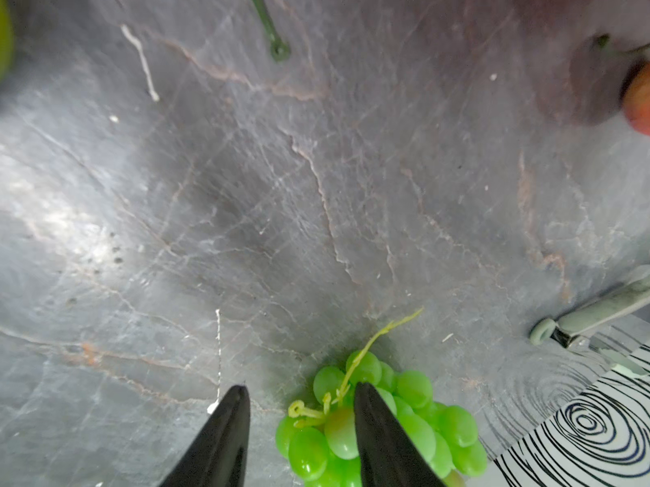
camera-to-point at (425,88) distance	10.3 centimetres
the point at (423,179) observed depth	12.1 centimetres
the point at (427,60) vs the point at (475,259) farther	the point at (475,259)
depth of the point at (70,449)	10.3 centimetres
